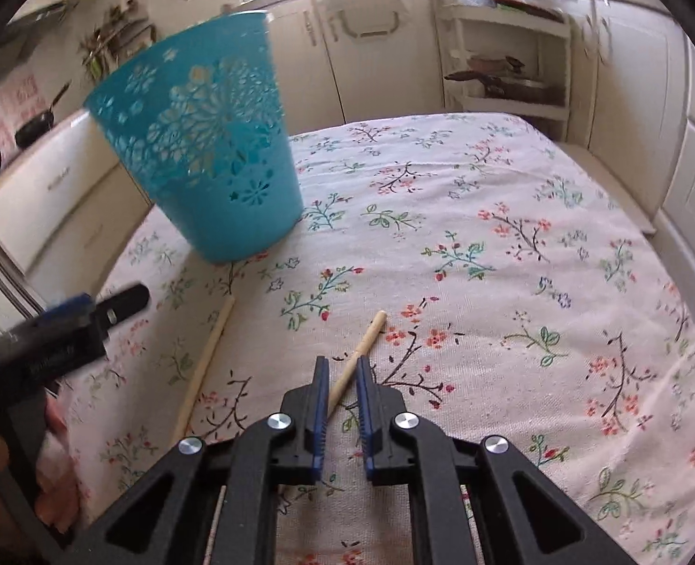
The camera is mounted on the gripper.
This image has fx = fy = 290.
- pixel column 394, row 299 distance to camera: 15.1 cm
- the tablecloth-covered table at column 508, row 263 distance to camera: 14.8 cm
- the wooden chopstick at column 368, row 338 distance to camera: 13.6 cm
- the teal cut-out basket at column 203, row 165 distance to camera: 13.8 cm
